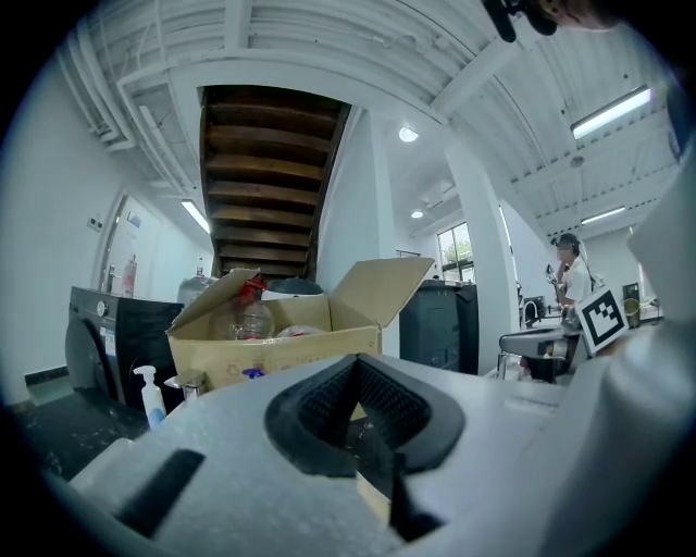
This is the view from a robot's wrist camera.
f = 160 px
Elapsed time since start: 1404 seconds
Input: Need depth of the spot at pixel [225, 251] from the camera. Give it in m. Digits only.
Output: 1.77
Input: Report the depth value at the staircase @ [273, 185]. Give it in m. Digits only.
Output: 1.49
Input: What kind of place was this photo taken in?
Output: It was taken indoors, in a room with white walls and exposed beams and pipes on the ceiling.
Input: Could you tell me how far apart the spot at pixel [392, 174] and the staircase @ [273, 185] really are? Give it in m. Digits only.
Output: 4.04
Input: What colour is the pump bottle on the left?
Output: The pump bottle is mostly white.
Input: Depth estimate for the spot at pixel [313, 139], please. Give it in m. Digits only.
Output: 1.23
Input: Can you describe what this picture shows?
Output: A fisheye view past a black gripper shows an open cardboard box holding clear plastic bottles, with a front-loading machine to the left, the underside of a staircase above, and a person in the background on the right.
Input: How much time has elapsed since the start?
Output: 1404 seconds
